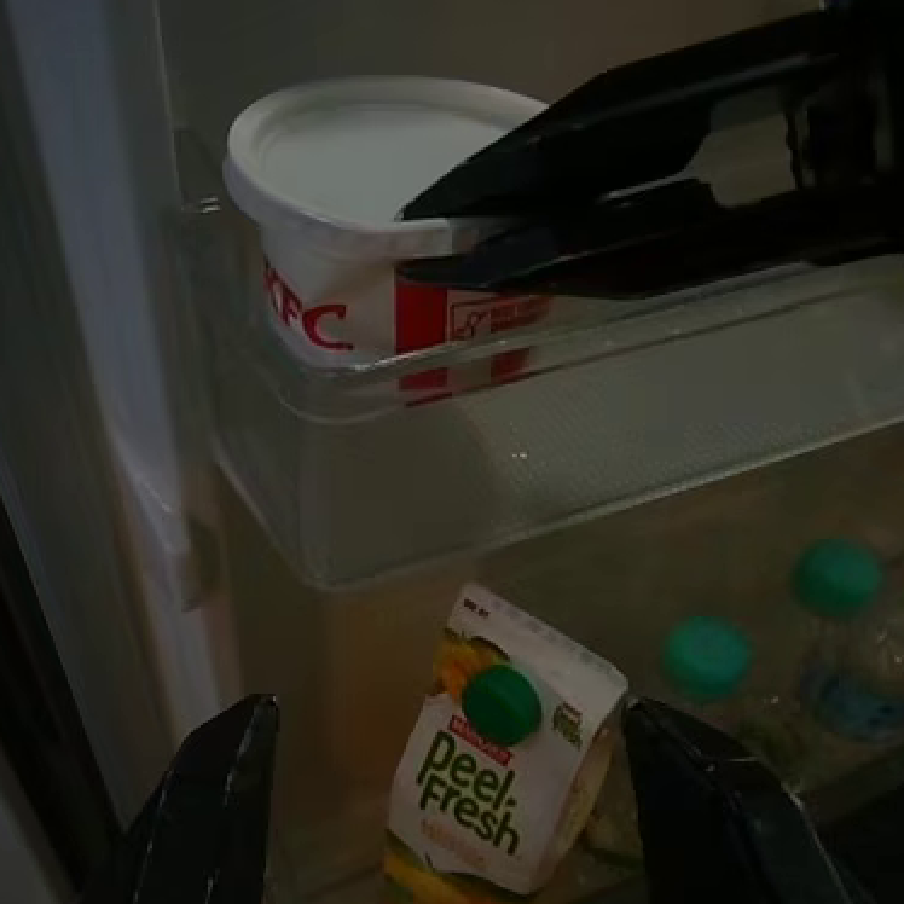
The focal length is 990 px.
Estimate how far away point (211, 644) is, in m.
0.283
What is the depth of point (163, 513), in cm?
25.0
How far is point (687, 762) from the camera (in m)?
0.092
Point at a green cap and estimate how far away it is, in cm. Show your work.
Location: (501, 704)
Opposite edges: (477, 674), (528, 735)
Size in pixels = sqrt((528 - 477)^2 + (735 - 674)^2) = 80 px
Actual size: about 2.6 cm
Depth = focal length * actual size / size in pixels = 990 * 2.6 / 80 = 32.2 cm
